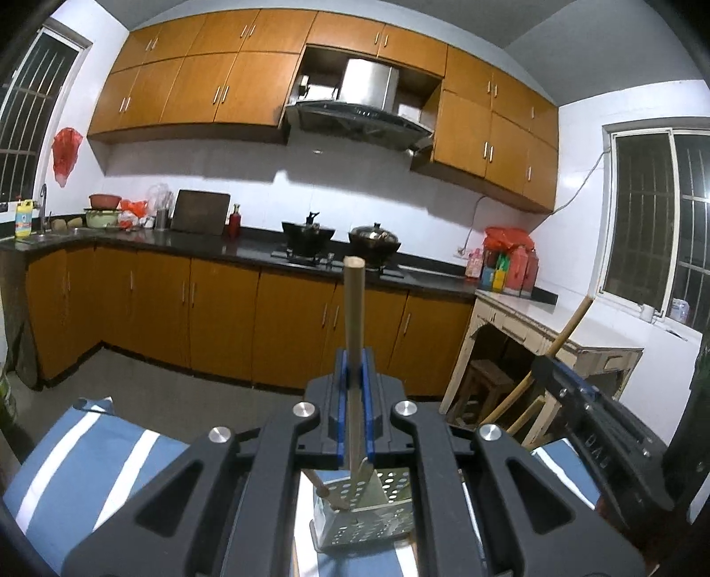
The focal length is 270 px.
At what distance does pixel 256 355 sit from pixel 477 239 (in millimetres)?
1814

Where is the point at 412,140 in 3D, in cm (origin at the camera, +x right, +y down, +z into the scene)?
(36.9, -94.3, 150.8)

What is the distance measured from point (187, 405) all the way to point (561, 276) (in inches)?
99.11

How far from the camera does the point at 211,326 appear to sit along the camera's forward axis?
131.7cm

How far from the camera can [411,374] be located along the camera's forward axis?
1561mm

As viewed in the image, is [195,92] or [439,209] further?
[439,209]

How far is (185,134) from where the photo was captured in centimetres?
139.9

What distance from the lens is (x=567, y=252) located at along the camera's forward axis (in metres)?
1.523

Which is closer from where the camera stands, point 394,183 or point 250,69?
point 250,69

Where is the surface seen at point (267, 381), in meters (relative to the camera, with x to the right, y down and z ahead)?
(-0.503, 0.530, 1.455)

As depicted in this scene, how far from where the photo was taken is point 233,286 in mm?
1280

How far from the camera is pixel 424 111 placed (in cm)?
162.0

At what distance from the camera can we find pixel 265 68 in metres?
1.168

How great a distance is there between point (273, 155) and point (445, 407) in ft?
6.650

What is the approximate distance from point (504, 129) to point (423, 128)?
69.1cm

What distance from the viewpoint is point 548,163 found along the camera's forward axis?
5.100ft

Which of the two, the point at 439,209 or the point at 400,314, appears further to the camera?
the point at 439,209
